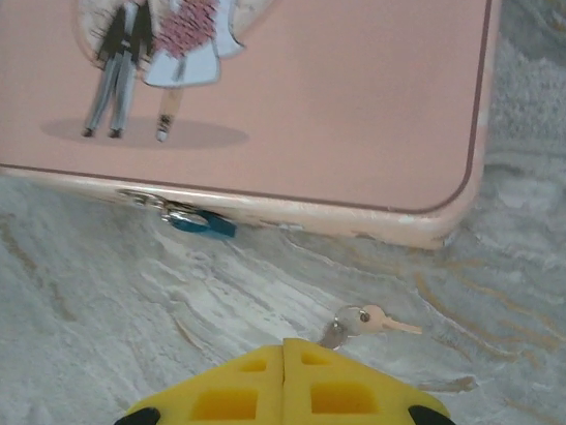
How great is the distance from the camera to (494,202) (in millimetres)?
185

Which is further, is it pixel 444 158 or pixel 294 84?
pixel 294 84

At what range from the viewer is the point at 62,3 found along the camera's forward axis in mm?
193

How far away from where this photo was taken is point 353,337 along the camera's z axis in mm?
194

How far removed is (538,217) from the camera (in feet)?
0.581

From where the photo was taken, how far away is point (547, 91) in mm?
186

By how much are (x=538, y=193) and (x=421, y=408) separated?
15.3cm

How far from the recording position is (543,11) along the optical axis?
19.4cm

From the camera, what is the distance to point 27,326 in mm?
271

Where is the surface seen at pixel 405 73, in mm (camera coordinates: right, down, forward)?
(37, -43, 124)

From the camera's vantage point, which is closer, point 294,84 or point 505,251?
point 294,84

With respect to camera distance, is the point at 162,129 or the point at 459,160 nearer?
the point at 459,160

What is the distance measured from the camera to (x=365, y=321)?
0.193 metres

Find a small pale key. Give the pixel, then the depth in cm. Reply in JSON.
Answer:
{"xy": [389, 324], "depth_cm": 18.9}

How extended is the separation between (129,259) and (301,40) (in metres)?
0.176

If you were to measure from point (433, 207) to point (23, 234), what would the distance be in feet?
0.961

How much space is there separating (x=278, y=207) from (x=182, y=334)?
0.429ft

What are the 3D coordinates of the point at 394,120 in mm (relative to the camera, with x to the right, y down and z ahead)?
(34, -28, 122)
